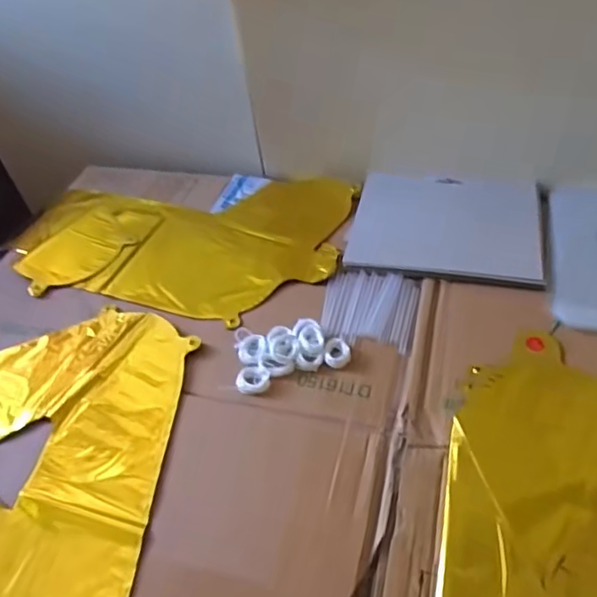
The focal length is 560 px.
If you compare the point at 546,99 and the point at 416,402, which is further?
the point at 546,99

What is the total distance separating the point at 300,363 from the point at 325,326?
4.7 cm

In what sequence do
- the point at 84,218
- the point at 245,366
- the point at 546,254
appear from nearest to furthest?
the point at 245,366
the point at 546,254
the point at 84,218

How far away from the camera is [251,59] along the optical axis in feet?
2.089

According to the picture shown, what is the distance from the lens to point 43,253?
2.093 feet

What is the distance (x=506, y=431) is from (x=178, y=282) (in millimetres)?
350

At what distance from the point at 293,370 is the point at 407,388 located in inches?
3.91

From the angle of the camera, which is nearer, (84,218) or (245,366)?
(245,366)

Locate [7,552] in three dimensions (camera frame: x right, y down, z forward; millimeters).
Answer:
(-207, 181, 408)

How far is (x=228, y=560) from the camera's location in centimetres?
39.2

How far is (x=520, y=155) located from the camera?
69.6cm

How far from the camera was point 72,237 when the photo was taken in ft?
2.137

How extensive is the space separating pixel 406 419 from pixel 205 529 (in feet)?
0.571

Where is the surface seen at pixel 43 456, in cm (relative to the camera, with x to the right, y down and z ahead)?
(-20.5, 12.7, 45.9)

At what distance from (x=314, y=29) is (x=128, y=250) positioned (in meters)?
0.335

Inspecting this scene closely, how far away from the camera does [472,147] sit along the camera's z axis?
70.9 centimetres

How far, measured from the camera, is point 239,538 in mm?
400

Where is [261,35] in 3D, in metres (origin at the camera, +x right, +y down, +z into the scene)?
(-0.041, -0.297, 0.631)

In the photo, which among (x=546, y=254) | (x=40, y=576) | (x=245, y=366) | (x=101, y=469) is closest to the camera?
(x=40, y=576)

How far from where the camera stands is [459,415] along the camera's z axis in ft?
1.453

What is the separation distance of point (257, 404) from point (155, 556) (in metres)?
0.136

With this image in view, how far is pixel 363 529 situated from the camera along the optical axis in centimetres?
39.3

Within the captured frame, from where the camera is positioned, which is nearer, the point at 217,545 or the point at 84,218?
the point at 217,545
